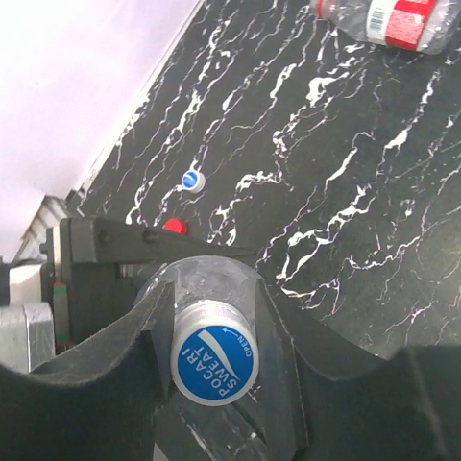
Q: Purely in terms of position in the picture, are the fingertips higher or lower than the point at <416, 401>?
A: higher
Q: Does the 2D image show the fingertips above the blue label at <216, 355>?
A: yes
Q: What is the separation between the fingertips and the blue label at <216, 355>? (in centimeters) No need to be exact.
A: 3
